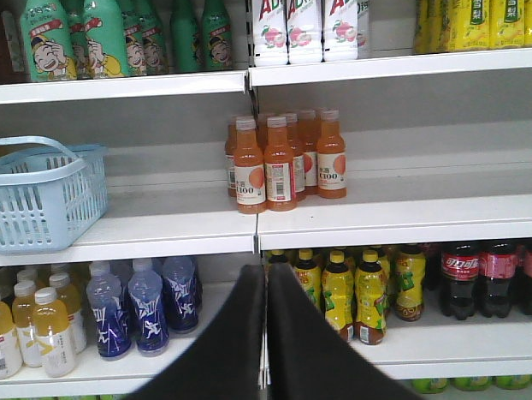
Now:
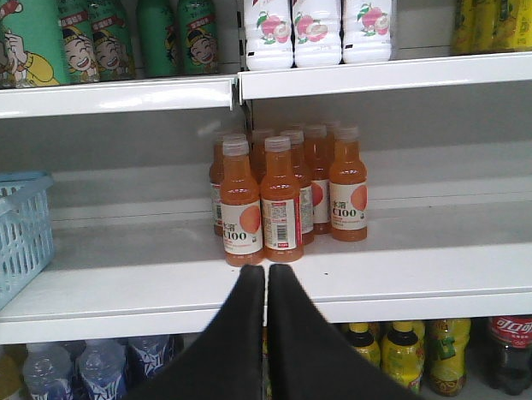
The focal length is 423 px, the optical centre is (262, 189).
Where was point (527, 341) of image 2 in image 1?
[469, 275]
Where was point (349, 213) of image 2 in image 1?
[332, 176]
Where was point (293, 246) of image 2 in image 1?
[289, 198]
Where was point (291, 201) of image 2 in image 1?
[286, 164]
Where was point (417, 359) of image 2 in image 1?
[380, 282]
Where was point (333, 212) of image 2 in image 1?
[319, 177]
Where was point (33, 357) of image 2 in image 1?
[95, 280]
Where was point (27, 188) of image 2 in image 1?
[90, 155]
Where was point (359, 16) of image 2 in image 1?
[334, 28]
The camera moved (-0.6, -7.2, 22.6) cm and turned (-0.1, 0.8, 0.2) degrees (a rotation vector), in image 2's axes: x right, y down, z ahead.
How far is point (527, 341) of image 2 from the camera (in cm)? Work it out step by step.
Same point in image 1: (469, 275)
Lens distortion: small
Without the rotation = (469, 275) rotated by (0.1, -0.8, -0.2) degrees = (462, 273)
Shift in y = 273 − 341 = -68 px
Pixels from centre = 273 − 189 = 84 px
Depth = (focal length × move down − pixels from centre × move ahead) ÷ shift = (423 × (-7.2) − 84 × 22.6) ÷ (-68) = (-3045.6 − 1898.4) ÷ (-68) = -4944 ÷ (-68) = 72.7 cm
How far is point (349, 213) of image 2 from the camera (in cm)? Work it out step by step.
Same point in image 1: (332, 176)
Lens distortion: small
Without the rotation = (332, 176) rotated by (0.1, -0.8, -0.2) degrees = (326, 175)
Shift in y = 175 − 213 = -38 px
Pixels from centre = 175 − 189 = -14 px
Depth = (focal length × move down − pixels from centre × move ahead) ÷ shift = (423 × (-7.2) − (-14) × 22.6) ÷ (-38) = (-3045.6 − (-316.4)) ÷ (-38) = -2729.2 ÷ (-38) = 71.8 cm
